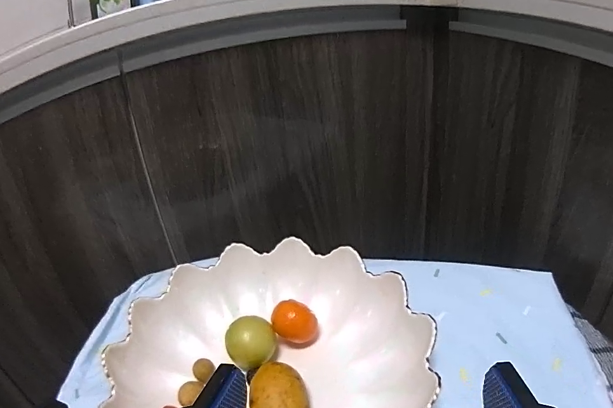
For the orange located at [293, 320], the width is 4.5 cm.
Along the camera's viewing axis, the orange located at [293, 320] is 34.9 cm out.
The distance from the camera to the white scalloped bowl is 35.0 cm.
